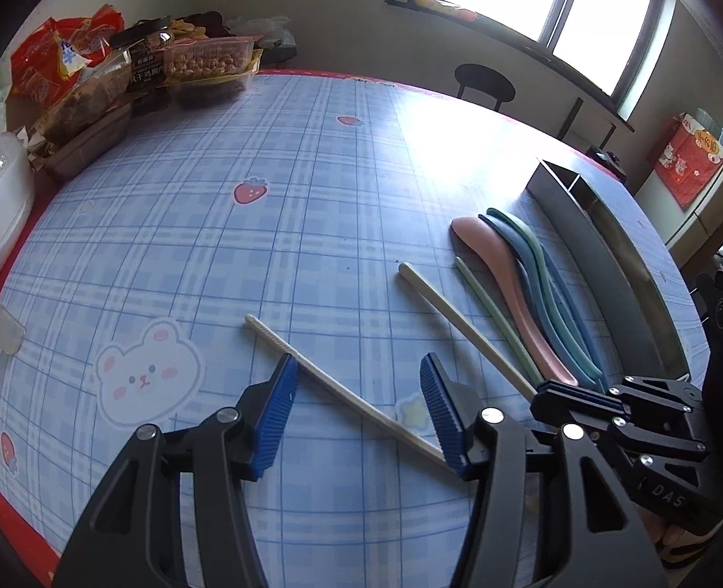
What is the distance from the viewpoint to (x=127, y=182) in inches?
6.87

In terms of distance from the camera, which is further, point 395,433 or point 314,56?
point 314,56

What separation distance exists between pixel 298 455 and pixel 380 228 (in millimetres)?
143

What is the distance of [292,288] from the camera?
151 millimetres

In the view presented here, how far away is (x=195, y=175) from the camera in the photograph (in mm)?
188

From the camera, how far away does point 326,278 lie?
6.23 inches

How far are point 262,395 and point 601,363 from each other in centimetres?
23.2

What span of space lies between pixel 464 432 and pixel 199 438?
7.4cm

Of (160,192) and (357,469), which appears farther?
(160,192)

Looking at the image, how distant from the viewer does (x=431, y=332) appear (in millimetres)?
152

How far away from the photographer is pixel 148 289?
0.13 m

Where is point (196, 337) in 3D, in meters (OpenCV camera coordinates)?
(-0.082, 0.022, 0.125)

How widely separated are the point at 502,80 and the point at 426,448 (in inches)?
46.64

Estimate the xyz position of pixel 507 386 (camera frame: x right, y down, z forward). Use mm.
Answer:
(82, 52, 141)

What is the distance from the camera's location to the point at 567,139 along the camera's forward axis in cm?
109.1

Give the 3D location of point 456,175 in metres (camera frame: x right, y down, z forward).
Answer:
(0.091, -0.113, 0.248)

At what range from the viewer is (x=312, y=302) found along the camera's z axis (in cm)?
14.9

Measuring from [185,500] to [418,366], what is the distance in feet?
0.43

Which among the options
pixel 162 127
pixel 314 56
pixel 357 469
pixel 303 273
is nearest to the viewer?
pixel 357 469

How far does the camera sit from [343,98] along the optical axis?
0.32 metres

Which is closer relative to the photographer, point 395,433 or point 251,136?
point 395,433

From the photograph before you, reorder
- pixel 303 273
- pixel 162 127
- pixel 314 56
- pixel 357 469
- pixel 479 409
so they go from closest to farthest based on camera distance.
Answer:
pixel 479 409
pixel 357 469
pixel 303 273
pixel 162 127
pixel 314 56

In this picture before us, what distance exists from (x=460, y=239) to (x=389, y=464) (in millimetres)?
155
